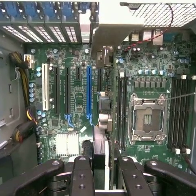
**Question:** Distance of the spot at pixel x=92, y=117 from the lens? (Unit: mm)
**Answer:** 312 mm

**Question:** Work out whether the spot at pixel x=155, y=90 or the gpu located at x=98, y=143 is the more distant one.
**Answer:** the spot at pixel x=155, y=90

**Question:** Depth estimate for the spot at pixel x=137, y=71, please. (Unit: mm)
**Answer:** 306 mm

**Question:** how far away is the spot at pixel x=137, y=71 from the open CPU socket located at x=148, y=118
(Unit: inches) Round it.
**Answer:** 4 in

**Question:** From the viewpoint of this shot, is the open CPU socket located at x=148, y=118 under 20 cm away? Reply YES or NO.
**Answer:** NO

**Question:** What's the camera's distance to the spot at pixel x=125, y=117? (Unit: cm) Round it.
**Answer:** 32 cm

